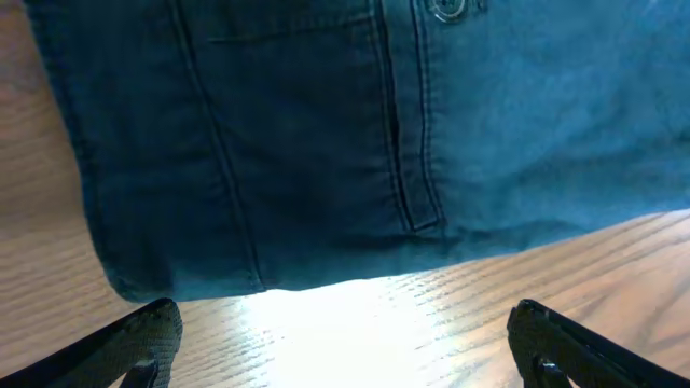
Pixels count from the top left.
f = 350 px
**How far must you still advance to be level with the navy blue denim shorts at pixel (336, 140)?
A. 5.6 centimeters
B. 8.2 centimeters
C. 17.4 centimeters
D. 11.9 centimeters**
A

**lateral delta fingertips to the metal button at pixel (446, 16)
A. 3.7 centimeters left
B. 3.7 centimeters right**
B

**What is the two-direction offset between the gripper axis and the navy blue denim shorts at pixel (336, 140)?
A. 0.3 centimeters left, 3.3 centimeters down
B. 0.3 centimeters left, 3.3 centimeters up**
B

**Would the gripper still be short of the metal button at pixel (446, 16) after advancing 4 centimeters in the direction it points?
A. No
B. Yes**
B

